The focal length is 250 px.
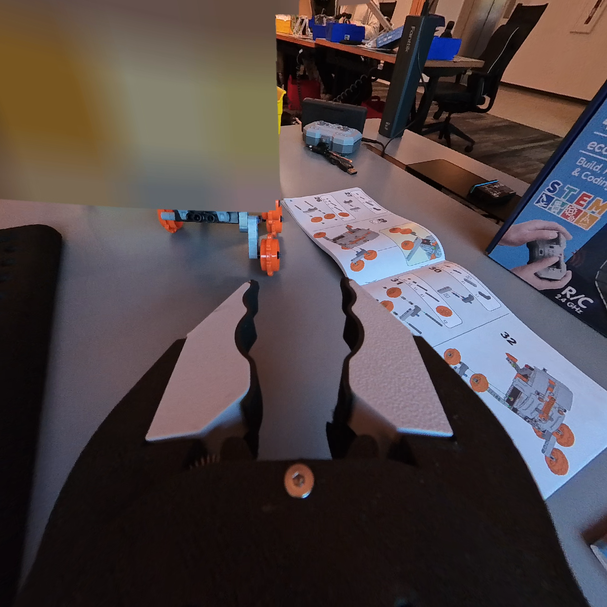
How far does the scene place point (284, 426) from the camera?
0.536ft

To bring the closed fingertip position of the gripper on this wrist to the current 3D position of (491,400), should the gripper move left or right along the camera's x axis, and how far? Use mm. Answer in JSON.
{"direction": "right", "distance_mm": 135}

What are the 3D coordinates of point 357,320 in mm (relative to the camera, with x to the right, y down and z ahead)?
(21, 7, 101)

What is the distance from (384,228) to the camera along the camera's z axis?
0.303m

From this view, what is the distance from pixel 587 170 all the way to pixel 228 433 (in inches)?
12.43

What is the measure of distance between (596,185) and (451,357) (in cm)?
17.8

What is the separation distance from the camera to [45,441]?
0.150 meters

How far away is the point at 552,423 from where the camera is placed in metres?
0.172

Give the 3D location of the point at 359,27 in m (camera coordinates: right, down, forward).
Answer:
(0.455, -2.220, 2.052)

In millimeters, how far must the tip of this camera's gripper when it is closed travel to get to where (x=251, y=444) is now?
103

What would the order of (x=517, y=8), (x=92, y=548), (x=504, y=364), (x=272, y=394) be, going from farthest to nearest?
(x=517, y=8) → (x=504, y=364) → (x=272, y=394) → (x=92, y=548)

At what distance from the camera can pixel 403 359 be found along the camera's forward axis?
83 mm

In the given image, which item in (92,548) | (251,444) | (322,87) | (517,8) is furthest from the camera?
(322,87)

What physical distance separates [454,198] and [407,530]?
1.554ft

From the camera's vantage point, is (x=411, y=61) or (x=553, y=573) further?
(x=411, y=61)

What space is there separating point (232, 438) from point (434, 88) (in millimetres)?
2633

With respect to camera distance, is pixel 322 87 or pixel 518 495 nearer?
pixel 518 495

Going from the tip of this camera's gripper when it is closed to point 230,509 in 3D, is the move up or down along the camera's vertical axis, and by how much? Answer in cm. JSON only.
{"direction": "down", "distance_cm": 5.1}

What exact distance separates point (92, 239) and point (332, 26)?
2839mm

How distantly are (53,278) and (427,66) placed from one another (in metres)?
2.285

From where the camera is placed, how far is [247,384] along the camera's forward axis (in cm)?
7.4

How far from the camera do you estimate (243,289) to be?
0.397 feet

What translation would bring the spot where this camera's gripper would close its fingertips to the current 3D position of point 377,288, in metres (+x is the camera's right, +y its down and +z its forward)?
(0.072, -0.002, 0.092)

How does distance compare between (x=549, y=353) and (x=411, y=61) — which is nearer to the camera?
(x=549, y=353)

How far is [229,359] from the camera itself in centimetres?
8.3

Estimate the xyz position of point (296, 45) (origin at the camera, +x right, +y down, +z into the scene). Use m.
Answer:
(-0.070, -2.663, 2.624)

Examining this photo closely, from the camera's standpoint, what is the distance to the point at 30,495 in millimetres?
133
